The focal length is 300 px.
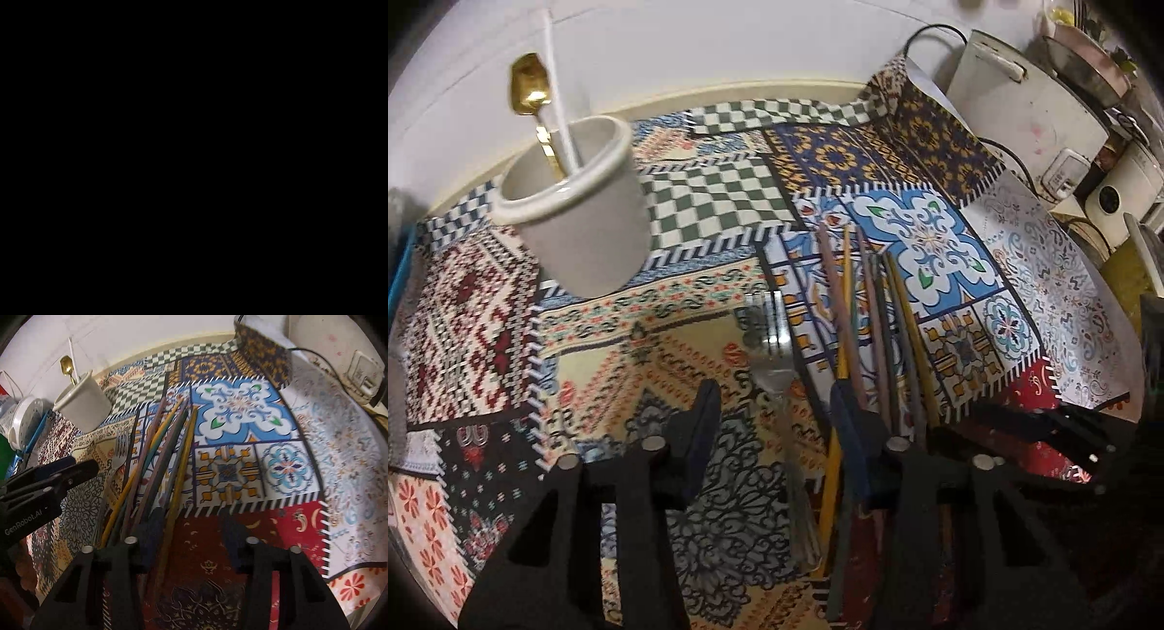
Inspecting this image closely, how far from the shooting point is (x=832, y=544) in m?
0.122

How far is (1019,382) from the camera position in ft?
0.575

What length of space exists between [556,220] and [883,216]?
0.237 meters

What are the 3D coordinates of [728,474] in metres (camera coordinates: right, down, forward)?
(-0.025, 0.085, 0.138)

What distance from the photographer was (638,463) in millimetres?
66

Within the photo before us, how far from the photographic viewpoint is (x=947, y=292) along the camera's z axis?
0.677ft

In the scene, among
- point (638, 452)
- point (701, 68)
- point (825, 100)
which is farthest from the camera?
point (825, 100)

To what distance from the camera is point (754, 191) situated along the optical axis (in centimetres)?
23.6

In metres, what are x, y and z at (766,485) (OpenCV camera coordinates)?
(-0.005, 0.091, 0.137)

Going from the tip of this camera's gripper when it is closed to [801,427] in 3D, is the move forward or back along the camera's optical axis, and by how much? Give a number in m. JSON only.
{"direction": "forward", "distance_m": 0.024}

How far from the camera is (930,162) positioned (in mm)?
280

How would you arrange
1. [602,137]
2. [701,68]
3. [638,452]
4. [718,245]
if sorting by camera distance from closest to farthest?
[638,452] < [602,137] < [718,245] < [701,68]

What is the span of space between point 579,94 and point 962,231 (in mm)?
426

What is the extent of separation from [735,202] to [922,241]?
0.524 feet

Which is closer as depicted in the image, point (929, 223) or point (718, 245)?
point (718, 245)

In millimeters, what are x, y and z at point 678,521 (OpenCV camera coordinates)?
(-51, 110, 122)

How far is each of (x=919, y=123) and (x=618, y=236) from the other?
305 mm

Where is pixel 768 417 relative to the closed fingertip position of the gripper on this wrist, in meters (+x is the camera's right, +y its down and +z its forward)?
(-0.004, 0.022, 0.024)

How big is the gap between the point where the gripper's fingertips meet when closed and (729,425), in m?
0.041

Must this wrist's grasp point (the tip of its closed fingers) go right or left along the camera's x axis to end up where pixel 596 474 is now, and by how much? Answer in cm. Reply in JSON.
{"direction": "left", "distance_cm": 5.0}

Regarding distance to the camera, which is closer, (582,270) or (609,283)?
(582,270)

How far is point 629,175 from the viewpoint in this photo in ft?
0.449

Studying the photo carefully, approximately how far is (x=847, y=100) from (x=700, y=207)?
27.7cm

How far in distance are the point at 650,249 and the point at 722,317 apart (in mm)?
77

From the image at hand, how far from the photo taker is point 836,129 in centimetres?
30.6

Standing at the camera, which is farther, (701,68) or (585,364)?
(701,68)

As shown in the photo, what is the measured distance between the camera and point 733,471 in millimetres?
139
